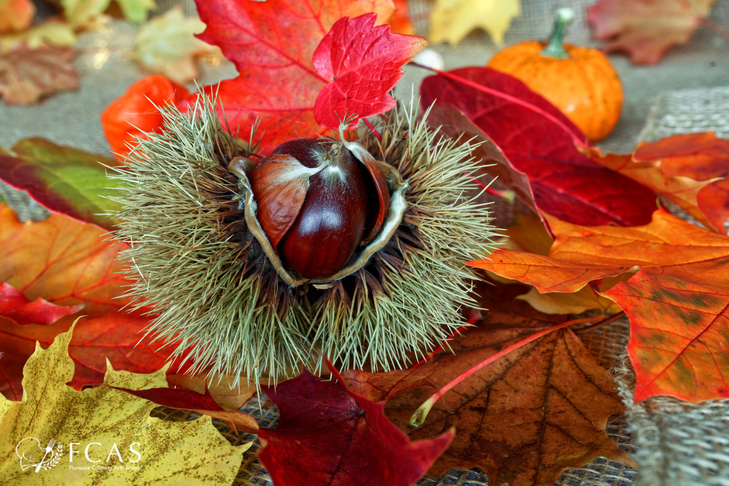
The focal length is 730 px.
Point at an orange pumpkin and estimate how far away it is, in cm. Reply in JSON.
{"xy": [567, 77], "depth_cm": 28.6}
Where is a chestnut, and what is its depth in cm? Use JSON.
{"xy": [319, 203], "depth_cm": 15.0}
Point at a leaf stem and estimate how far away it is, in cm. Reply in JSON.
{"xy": [488, 361], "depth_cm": 15.5}
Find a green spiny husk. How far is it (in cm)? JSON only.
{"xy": [251, 291], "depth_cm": 15.4}
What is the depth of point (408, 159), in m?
0.166
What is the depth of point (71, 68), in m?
0.341
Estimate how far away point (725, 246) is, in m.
0.169
